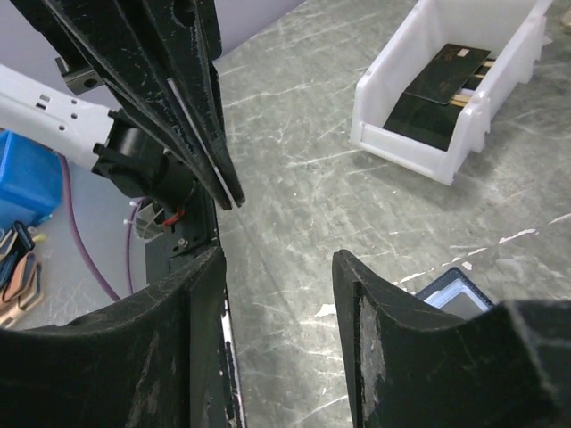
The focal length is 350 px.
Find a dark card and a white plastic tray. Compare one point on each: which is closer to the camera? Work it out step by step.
Dark card: at (442, 78), depth ≈ 38.5 cm
White plastic tray: at (506, 27), depth ≈ 34.5 cm
Comparison: 34.5 < 38.5
Answer: white plastic tray
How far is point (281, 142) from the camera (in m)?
0.485
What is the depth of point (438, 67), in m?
0.395
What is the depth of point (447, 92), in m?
0.372
